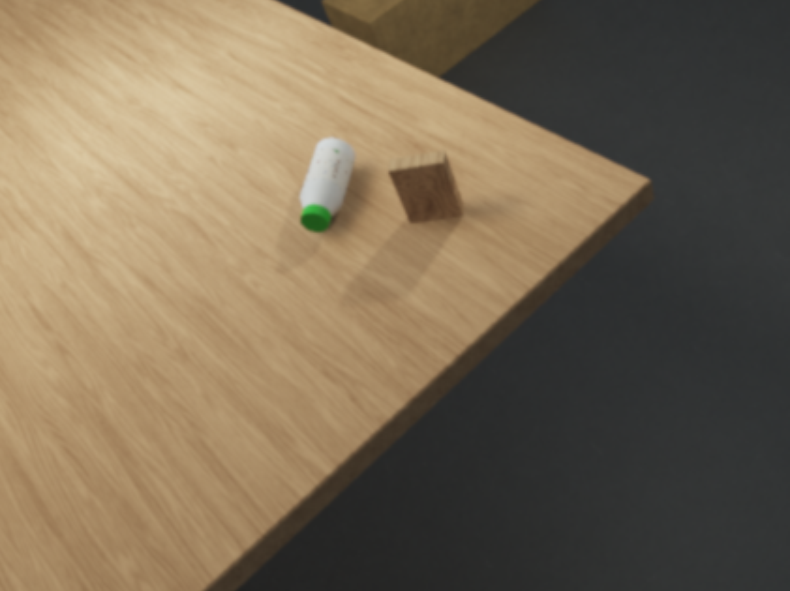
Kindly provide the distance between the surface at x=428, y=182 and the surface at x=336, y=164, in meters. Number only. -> 0.13
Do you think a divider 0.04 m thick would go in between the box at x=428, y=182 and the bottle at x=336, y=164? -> Yes
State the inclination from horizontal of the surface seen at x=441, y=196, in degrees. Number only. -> 90
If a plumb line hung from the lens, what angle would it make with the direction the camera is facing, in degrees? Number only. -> 44
